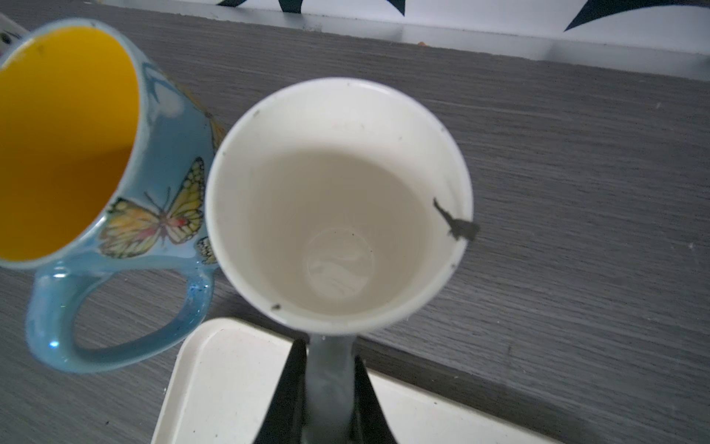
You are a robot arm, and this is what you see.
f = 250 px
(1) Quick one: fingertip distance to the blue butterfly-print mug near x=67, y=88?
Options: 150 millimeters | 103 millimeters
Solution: 150 millimeters
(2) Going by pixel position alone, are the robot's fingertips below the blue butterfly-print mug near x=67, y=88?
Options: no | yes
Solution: yes
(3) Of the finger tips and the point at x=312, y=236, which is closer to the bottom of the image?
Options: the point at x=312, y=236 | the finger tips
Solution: the finger tips
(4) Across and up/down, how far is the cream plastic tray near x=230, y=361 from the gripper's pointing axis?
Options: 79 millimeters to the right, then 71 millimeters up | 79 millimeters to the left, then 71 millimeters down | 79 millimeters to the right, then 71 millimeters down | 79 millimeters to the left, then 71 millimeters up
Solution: 79 millimeters to the left, then 71 millimeters down
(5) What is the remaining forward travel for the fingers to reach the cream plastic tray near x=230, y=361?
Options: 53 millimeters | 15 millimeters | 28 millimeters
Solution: 53 millimeters
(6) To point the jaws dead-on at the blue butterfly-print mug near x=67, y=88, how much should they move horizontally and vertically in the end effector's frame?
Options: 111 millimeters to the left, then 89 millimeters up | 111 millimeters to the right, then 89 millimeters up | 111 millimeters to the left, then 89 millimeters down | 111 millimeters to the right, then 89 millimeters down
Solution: 111 millimeters to the left, then 89 millimeters up
